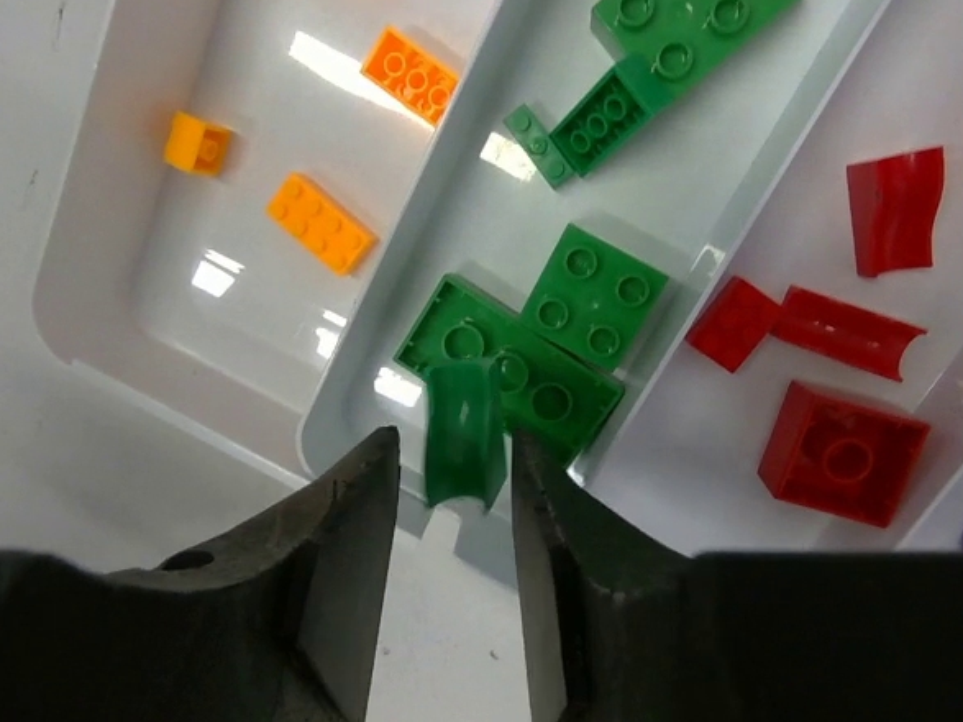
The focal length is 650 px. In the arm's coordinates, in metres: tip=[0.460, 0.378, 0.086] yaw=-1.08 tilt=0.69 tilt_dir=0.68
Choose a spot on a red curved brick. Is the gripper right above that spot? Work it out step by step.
Red curved brick: pixel (894, 191)
Going straight down, the gripper lands at: (452, 444)
Error right in the image ≈ 0.110 m
Error up in the image ≈ 0.059 m
Image right, in the arm's axes = (cos(yaw), sin(yaw)) = (cos(-1.08), sin(-1.08)) = (0.471, -0.882)
Image up, in the arm's axes = (-sin(yaw), cos(yaw)) = (0.882, 0.471)
Move = error right × image right + error up × image up = 0.110 × (0.471, -0.882) + 0.059 × (0.882, 0.471) = (0.104, -0.069) m
New position = tip + move = (0.460, 0.378) + (0.104, -0.069) = (0.564, 0.309) m
Length of the move = √(0.104² + (-0.069)²) = 0.125 m
Lined up (within 0.02 m)? 0.125 ≥ 0.02, so no
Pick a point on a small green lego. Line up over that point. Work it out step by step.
Small green lego: pixel (465, 412)
Going straight down, the gripper lands at: (452, 444)
Error right in the image ≈ 0.002 m
Error up in the image ≈ 0.007 m
Image right, in the arm's axes = (cos(yaw), sin(yaw)) = (cos(-1.08), sin(-1.08)) = (0.471, -0.882)
Image up, in the arm's axes = (-sin(yaw), cos(yaw)) = (0.882, 0.471)
Move = error right × image right + error up × image up = 0.002 × (0.471, -0.882) + 0.007 × (0.882, 0.471) = (0.007, 0.002) m
New position = tip + move = (0.460, 0.378) + (0.007, 0.002) = (0.467, 0.380) m
Length of the move = √(0.007² + 0.002²) = 0.007 m
Lined up already (within 0.02 m)? 0.007 < 0.02, so yes
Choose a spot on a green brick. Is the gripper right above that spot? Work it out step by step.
Green brick: pixel (596, 294)
Going straight down, the gripper lands at: (452, 444)
Error right in the image ≈ 0.032 m
Error up in the image ≈ 0.030 m
Image right, in the arm's axes = (cos(yaw), sin(yaw)) = (cos(-1.08), sin(-1.08)) = (0.471, -0.882)
Image up, in the arm's axes = (-sin(yaw), cos(yaw)) = (0.882, 0.471)
Move = error right × image right + error up × image up = 0.032 × (0.471, -0.882) + 0.030 × (0.882, 0.471) = (0.042, -0.014) m
New position = tip + move = (0.460, 0.378) + (0.042, -0.014) = (0.502, 0.364) m
Length of the move = √(0.042² + (-0.014)²) = 0.044 m
Lined up (within 0.02 m)? 0.044 ≥ 0.02, so no
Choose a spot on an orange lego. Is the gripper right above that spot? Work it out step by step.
Orange lego: pixel (307, 212)
Going straight down, the gripper lands at: (452, 444)
Error right in the image ≈ -0.056 m
Error up in the image ≈ 0.055 m
Image right, in the arm's axes = (cos(yaw), sin(yaw)) = (cos(-1.08), sin(-1.08)) = (0.471, -0.882)
Image up, in the arm's axes = (-sin(yaw), cos(yaw)) = (0.882, 0.471)
Move = error right × image right + error up × image up = -0.056 × (0.471, -0.882) + 0.055 × (0.882, 0.471) = (0.022, 0.075) m
New position = tip + move = (0.460, 0.378) + (0.022, 0.075) = (0.482, 0.453) m
Length of the move = √(0.022² + 0.075²) = 0.078 m
Lined up (within 0.02 m)? 0.078 ≥ 0.02, so no
